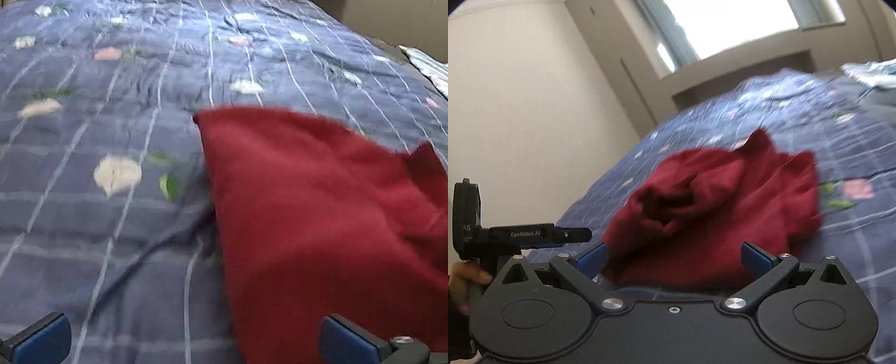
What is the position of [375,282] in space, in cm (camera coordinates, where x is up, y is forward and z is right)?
(-4.8, 17.7, 7.5)

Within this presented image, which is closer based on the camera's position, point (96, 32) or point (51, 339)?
point (51, 339)

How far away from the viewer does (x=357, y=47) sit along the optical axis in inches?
36.36

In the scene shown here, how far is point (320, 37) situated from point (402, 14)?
4.028 ft

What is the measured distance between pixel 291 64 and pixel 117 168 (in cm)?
45.2

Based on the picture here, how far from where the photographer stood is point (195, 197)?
0.33 m

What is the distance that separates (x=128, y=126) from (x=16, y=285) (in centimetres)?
22.7

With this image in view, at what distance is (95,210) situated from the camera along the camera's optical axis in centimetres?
29.2

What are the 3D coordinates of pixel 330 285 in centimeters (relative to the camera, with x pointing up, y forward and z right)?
(-5.0, 18.3, 5.3)

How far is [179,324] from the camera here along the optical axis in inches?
8.79

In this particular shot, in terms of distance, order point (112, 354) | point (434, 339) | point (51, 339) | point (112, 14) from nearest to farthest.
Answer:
point (51, 339), point (434, 339), point (112, 354), point (112, 14)

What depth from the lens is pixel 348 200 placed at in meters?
0.24

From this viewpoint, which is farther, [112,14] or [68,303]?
[112,14]

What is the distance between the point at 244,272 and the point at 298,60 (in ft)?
1.90

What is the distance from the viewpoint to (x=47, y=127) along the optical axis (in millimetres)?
374

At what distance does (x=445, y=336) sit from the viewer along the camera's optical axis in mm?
164

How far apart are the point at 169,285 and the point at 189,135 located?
0.659 ft

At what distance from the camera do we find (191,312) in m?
0.23

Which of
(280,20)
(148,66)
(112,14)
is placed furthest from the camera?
(280,20)

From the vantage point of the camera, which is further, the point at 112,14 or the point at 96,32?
the point at 112,14

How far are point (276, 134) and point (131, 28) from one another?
532 mm

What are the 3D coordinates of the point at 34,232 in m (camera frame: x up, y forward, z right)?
(-0.035, 0.260, -0.139)

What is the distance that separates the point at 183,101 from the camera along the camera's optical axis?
0.49 metres
